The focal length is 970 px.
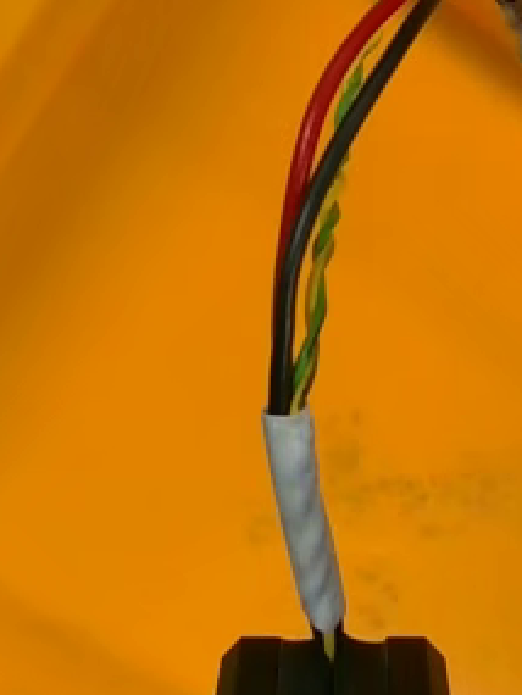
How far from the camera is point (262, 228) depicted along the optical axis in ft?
0.912

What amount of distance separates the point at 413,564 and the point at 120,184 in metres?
0.150

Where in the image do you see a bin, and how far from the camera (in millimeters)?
(15,271), 284 millimeters

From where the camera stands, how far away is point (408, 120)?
0.870 ft

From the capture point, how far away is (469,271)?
281 millimetres

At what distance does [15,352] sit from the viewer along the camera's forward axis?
0.293 m

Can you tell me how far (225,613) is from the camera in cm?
32.3

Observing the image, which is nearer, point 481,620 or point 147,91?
point 147,91

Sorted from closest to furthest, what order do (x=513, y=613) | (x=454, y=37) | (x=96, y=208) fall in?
(x=454, y=37) < (x=96, y=208) < (x=513, y=613)

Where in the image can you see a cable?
(340, 152)

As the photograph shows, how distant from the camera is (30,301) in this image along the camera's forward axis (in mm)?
288

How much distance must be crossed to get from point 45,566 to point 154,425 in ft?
0.194

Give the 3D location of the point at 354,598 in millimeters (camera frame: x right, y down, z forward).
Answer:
(30, 79, 320)

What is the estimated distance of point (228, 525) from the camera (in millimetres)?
312

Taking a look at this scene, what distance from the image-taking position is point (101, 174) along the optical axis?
274mm

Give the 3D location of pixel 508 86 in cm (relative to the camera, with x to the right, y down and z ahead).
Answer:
(7.0, -7.3, 26.1)

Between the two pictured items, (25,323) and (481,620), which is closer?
(25,323)

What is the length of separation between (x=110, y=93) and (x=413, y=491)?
5.95 inches

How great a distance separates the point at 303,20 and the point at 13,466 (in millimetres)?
159
